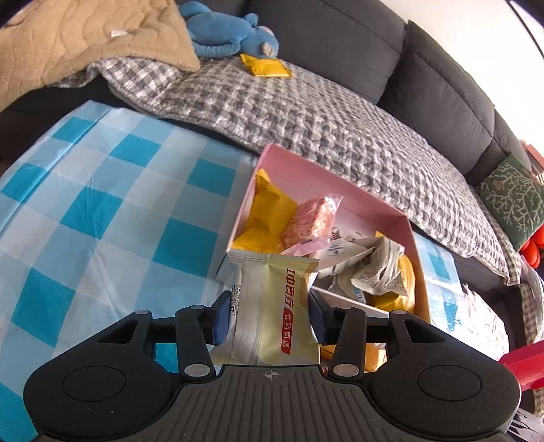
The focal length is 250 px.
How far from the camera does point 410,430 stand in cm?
3.6

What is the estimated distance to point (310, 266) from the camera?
0.15m

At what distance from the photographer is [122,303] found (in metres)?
0.18

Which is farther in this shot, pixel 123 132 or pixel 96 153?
pixel 123 132

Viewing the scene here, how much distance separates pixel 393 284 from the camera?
0.26 metres

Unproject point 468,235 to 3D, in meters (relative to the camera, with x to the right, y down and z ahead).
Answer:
(0.491, -0.001, 0.500)

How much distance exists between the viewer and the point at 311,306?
13.0cm

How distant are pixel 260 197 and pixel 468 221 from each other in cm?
57.0

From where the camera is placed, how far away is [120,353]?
61mm

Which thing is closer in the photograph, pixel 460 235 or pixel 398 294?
pixel 398 294

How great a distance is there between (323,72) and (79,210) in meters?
0.79

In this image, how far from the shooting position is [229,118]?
0.35m

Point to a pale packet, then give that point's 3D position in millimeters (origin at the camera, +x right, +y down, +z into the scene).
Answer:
(272, 306), at (0, 39, 136)

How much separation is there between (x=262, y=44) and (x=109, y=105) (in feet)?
1.33

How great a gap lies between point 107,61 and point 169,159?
240 millimetres

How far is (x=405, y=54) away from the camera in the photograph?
2.212 ft

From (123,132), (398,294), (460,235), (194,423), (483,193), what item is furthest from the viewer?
(483,193)

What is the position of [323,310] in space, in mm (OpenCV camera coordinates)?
(23, 34, 110)
